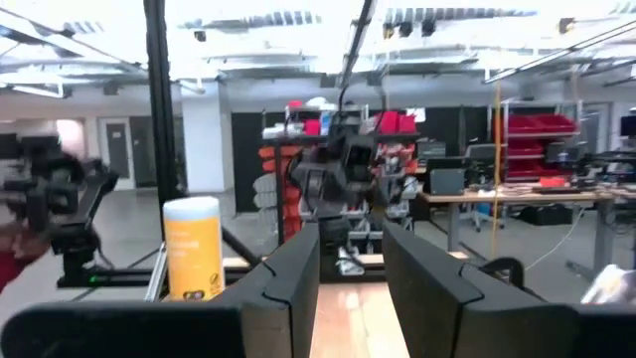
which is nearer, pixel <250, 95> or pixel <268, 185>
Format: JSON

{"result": "pixel <268, 185>"}

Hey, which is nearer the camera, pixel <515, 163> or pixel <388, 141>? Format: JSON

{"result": "pixel <388, 141>"}

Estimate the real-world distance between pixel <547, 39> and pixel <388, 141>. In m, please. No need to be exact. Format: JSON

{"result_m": 3.8}

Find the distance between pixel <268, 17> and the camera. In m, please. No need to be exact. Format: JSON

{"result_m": 3.9}

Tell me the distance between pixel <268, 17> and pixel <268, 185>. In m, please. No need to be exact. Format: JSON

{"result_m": 2.4}

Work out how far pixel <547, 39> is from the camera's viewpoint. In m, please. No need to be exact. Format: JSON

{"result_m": 4.4}

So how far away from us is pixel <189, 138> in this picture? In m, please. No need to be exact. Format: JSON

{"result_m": 5.2}

